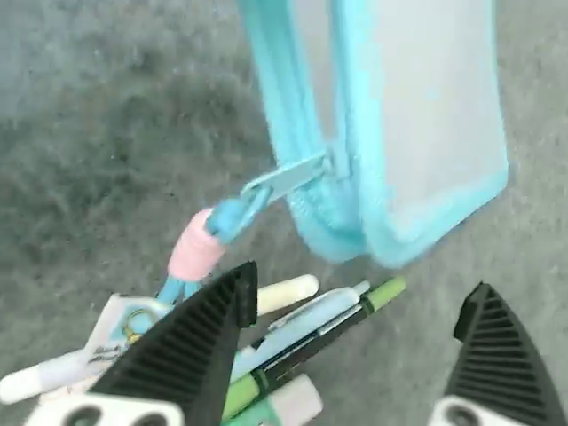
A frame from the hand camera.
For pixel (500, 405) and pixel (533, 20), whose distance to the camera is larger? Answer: Pixel (533, 20).
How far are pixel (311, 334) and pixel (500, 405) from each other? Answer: 13.1cm.
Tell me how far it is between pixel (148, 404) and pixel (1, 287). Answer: 13.0cm.
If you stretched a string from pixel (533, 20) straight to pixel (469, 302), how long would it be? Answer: 28.4cm.
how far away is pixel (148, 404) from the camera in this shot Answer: 7.4cm.
